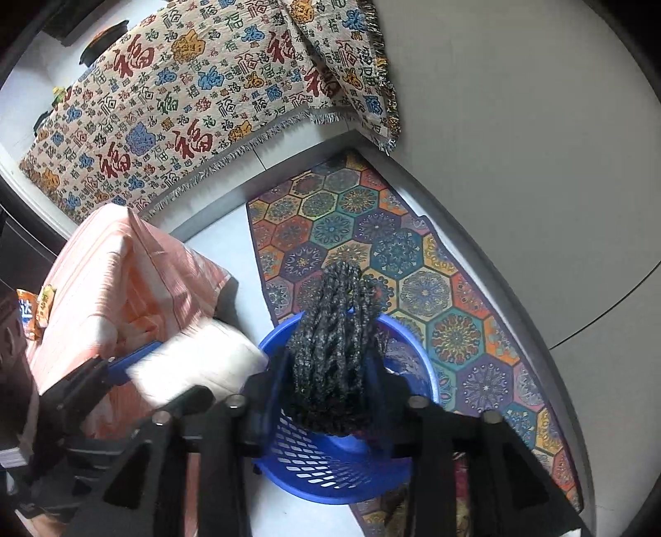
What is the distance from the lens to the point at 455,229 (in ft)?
1.750

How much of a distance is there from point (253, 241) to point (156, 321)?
505 mm

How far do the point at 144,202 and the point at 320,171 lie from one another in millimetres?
608

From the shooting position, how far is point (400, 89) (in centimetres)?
36.4

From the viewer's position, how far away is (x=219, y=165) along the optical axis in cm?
67.4

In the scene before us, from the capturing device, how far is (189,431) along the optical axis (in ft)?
0.196

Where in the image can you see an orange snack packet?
(31, 307)

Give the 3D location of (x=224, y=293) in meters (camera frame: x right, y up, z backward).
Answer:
(-0.290, -0.020, -0.693)

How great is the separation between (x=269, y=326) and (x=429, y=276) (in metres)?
0.395

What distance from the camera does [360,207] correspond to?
68.6cm

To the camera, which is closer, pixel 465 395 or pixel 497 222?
pixel 497 222

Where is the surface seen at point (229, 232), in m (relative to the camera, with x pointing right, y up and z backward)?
(-0.324, 0.182, -0.806)

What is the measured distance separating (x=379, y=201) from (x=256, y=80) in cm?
49.4

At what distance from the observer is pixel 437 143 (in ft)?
1.243

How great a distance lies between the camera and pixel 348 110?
1.913 ft

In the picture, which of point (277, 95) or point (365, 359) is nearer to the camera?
point (365, 359)

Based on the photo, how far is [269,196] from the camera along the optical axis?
82.7cm

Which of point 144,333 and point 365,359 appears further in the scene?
point 144,333

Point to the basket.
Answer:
(330, 471)
